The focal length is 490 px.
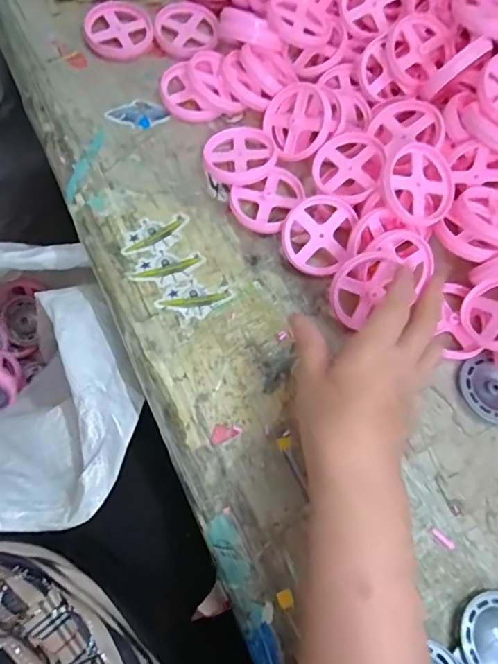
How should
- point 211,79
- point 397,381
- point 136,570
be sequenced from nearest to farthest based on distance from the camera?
point 397,381 → point 136,570 → point 211,79

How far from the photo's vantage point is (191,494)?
34.6 cm

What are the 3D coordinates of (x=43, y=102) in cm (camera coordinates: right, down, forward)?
(-18.7, -20.9, 44.5)

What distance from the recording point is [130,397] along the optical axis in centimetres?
39.9

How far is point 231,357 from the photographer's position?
0.383 meters

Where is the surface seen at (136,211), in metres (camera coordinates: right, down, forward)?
(-0.096, -0.103, 0.418)

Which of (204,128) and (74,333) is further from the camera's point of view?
(204,128)

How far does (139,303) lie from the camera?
15.40 inches

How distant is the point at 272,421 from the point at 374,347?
4.43 inches

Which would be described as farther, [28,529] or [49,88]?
[49,88]

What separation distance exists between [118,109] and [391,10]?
0.284 m

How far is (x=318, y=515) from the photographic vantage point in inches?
10.08

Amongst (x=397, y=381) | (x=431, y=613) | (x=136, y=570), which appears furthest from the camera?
(x=136, y=570)

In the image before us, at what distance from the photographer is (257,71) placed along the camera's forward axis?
1.489ft

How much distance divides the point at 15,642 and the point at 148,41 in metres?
0.503

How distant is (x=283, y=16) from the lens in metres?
0.465

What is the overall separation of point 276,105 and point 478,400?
31.2 cm

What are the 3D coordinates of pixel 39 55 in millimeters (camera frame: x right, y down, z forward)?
(-200, -265, 467)

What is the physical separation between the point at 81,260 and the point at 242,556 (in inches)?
11.90

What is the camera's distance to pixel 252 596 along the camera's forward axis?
0.326 m

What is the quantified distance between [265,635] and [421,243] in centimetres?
30.9

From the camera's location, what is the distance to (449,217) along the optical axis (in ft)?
1.362

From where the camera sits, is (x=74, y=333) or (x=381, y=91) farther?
(x=381, y=91)
